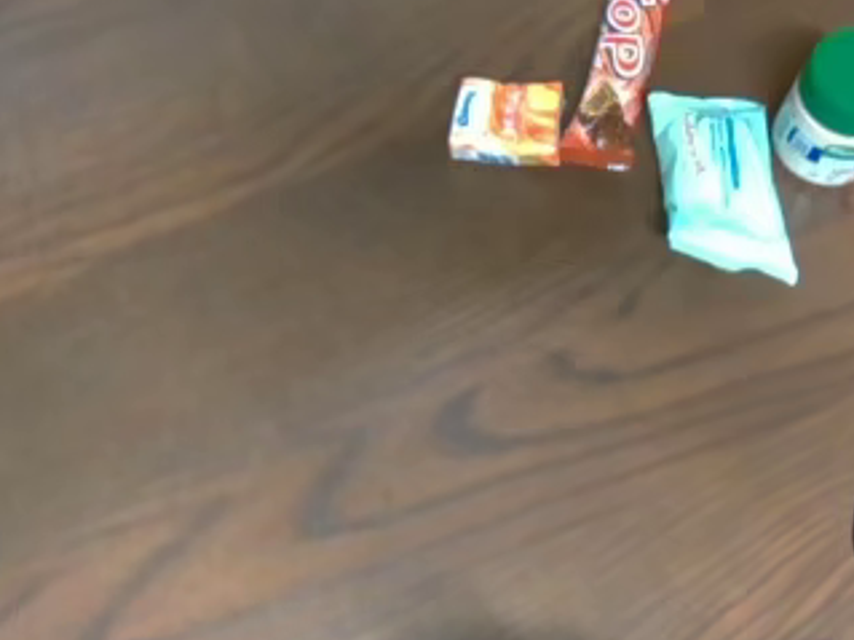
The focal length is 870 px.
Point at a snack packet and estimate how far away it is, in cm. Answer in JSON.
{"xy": [710, 129], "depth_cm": 53.9}
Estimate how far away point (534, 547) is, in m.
0.474
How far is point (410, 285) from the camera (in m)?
0.550
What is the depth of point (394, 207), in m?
0.575
